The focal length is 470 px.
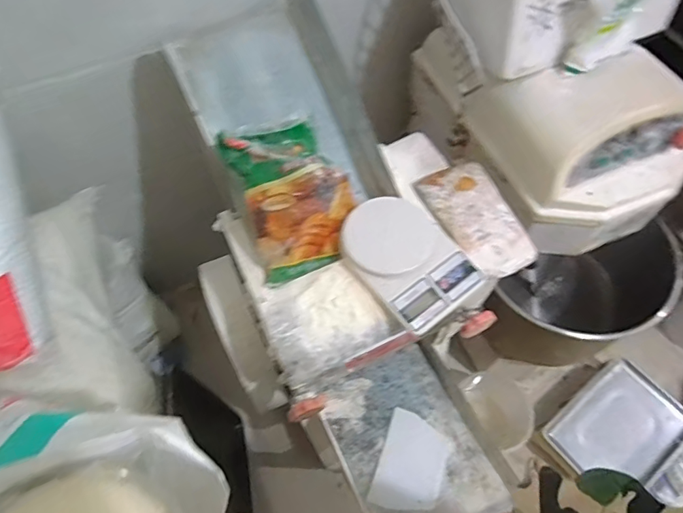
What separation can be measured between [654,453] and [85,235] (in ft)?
4.875

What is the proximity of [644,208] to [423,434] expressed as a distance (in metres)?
0.609

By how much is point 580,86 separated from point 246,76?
0.586m

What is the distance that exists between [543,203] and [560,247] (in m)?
0.128

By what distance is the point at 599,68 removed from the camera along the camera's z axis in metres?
0.833

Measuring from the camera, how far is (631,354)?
1490 mm

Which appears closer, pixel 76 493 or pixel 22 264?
pixel 76 493

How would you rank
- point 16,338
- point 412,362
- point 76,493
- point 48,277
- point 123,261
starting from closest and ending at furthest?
1. point 76,493
2. point 16,338
3. point 48,277
4. point 412,362
5. point 123,261

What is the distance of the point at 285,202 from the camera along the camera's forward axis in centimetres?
77.5

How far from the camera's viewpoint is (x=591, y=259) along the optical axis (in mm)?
1277

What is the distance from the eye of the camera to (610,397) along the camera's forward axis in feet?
4.281

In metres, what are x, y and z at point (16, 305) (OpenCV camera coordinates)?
(-0.537, 0.080, 0.765)

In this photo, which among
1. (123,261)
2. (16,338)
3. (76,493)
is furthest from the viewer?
(123,261)

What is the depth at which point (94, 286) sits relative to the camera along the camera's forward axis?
0.979 meters

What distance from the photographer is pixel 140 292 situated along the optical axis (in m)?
1.305

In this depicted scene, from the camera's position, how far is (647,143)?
838 mm

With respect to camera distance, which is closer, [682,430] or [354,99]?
[354,99]

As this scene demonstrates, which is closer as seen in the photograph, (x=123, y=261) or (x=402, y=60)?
(x=402, y=60)

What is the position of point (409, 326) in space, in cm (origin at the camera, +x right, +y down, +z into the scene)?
(9.9, 10.3, 69.8)

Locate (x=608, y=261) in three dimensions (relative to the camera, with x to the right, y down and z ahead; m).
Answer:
(0.696, 0.013, 1.263)

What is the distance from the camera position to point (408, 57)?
1109 mm

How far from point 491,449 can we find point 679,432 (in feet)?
2.197

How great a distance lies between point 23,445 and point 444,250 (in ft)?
1.961
